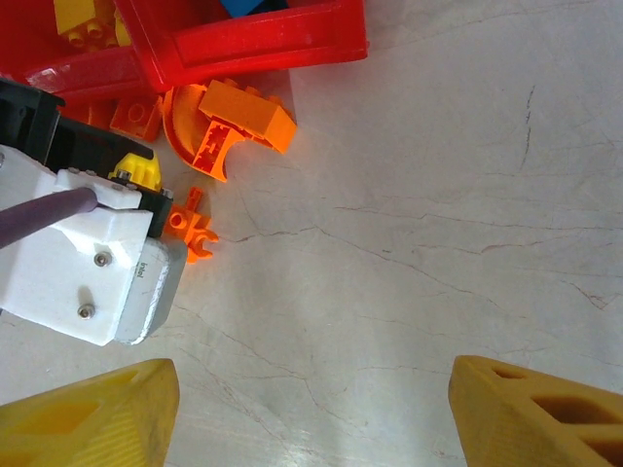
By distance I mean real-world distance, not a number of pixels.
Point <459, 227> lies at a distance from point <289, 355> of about 0.118 metres.
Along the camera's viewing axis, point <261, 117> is 0.208 metres out.
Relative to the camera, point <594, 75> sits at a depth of 0.192 metres.
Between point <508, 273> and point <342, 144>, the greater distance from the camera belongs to point <342, 144>.
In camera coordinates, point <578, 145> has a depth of 0.190 metres.
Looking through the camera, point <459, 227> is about 0.201 metres away.
